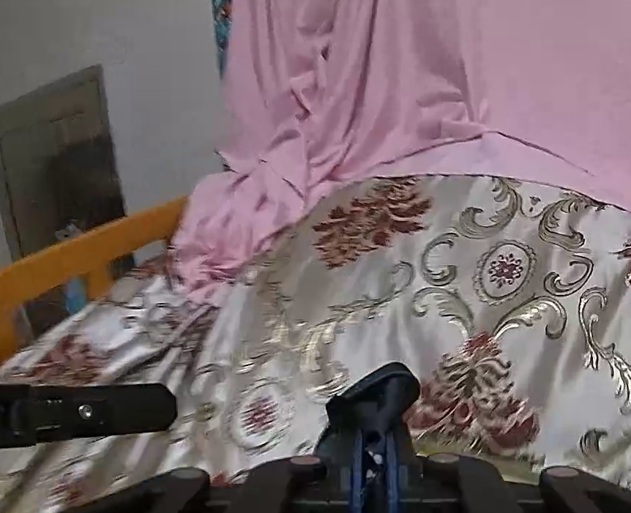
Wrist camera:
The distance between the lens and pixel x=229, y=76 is 112.1 cm.
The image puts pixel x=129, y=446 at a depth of 47.3 cm.
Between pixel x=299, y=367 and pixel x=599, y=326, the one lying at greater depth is pixel x=299, y=367.
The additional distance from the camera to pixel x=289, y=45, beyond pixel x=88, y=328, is 40.8 cm.
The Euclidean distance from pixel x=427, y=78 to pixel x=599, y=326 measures 61.0 cm.
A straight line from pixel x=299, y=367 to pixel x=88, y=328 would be 28.8 cm long.
